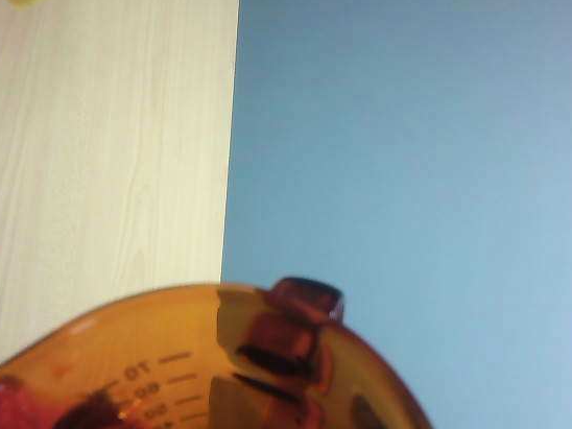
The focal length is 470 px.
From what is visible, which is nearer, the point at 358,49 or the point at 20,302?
the point at 20,302

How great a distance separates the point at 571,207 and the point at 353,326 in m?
0.28

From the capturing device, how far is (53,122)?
35.8 centimetres

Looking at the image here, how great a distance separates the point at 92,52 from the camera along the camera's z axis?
0.40 m

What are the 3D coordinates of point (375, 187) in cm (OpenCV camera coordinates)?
(11.2, -3.4, 60.0)

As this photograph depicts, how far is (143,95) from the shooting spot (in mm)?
470

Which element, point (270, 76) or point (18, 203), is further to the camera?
point (270, 76)

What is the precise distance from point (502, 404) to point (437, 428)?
0.08m

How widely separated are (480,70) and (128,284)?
1.535 feet

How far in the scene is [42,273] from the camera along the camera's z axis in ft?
1.14

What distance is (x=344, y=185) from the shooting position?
61.3 cm

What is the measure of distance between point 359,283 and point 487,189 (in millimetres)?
186

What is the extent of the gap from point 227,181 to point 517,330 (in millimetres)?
403

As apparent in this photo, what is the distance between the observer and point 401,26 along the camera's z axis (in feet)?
2.02

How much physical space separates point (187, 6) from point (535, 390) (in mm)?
579

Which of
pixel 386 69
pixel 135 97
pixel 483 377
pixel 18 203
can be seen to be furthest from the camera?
pixel 386 69

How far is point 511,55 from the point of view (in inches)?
22.41

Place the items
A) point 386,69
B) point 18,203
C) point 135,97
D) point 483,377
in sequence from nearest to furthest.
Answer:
point 18,203
point 135,97
point 483,377
point 386,69

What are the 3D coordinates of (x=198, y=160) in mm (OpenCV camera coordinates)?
(-107, -67, 582)

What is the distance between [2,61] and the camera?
1.036 feet

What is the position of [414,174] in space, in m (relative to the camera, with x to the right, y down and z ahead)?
(0.158, -0.048, 0.587)

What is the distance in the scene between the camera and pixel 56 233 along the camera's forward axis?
362 millimetres

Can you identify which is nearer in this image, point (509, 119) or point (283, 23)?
point (509, 119)
